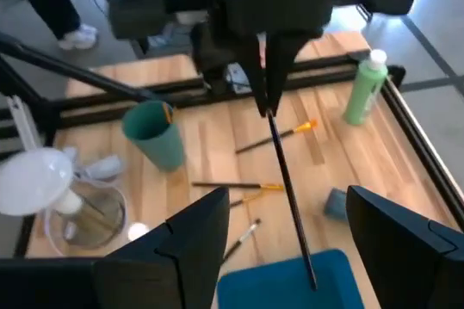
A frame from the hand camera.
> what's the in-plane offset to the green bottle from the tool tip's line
Right 16.8 cm, up 1.2 cm.
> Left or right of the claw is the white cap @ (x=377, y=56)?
Right.
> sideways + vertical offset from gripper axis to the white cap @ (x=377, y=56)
Right 17.3 cm, up 4.2 cm.
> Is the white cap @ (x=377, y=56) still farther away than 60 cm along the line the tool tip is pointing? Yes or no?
No.
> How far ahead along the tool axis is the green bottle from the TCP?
~40.7 cm.
